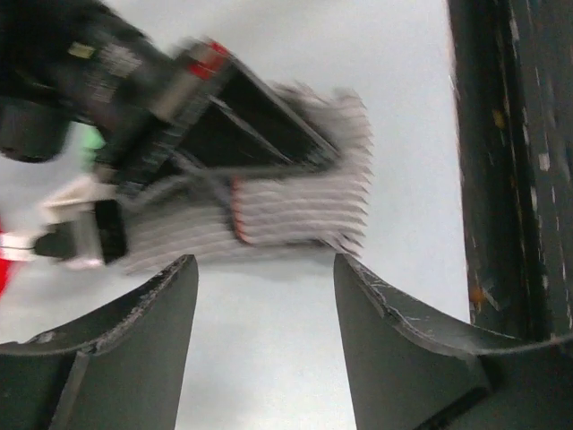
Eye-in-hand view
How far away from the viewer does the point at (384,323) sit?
around 8.6 centimeters

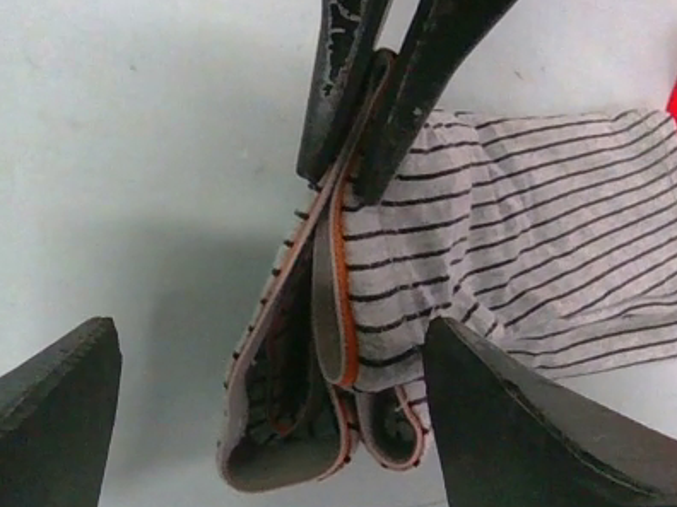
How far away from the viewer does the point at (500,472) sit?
around 10.3 centimeters

